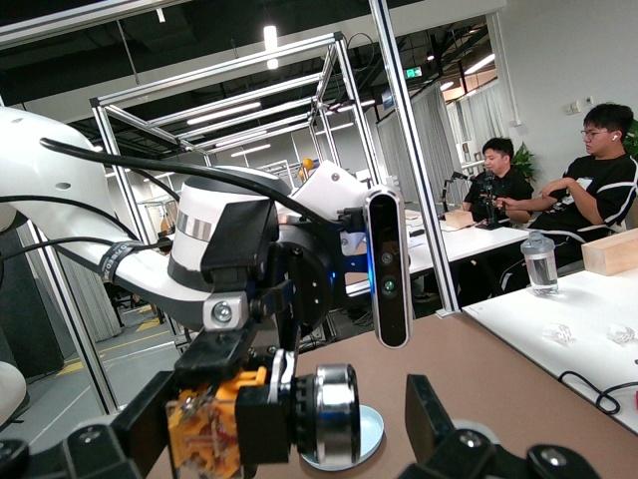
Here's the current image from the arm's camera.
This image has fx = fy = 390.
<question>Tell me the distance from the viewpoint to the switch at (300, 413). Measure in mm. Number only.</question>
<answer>151</answer>
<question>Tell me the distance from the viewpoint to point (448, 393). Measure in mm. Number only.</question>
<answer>863</answer>
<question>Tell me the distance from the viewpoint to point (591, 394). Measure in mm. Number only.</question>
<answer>739</answer>
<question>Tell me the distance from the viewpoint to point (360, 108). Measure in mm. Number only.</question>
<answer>1855</answer>
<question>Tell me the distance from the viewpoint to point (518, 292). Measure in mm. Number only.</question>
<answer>1288</answer>
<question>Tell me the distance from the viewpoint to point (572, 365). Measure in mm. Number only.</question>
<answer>837</answer>
